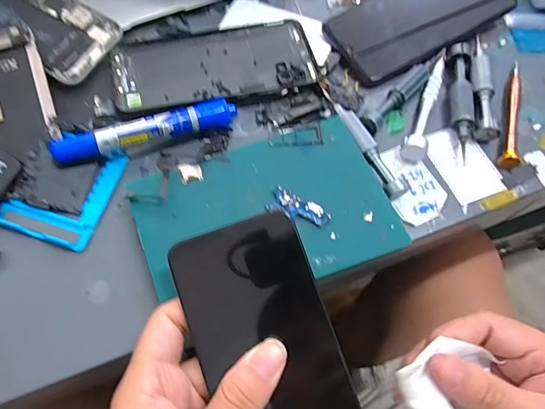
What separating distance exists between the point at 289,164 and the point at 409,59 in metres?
0.146

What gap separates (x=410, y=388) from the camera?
236 millimetres

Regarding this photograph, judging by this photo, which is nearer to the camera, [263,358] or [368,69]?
[263,358]

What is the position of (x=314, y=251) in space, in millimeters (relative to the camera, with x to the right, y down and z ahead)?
(26, 31, 263)

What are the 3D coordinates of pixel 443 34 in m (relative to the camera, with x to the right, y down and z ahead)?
(0.136, -0.138, 0.360)

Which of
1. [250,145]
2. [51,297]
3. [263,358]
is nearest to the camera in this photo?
[263,358]

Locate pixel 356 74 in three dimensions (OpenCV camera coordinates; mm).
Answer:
(67, -106, 350)

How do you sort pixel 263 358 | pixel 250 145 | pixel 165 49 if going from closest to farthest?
pixel 263 358
pixel 250 145
pixel 165 49

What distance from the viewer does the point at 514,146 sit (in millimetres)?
324

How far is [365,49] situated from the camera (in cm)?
36.3

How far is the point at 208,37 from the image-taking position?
0.349m

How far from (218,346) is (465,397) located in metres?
0.141

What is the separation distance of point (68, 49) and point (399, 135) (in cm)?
27.3

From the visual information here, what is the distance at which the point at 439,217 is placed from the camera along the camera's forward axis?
301mm

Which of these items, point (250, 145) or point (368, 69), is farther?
point (368, 69)

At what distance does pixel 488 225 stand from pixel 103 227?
1.610 ft

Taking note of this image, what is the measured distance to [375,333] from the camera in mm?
563

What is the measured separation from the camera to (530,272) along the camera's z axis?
1.090 meters

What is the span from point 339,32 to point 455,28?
3.59 inches

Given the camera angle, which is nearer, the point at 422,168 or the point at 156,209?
the point at 156,209

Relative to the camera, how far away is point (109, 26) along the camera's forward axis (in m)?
0.333

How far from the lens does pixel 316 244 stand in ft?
0.869

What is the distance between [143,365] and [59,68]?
24.4 cm
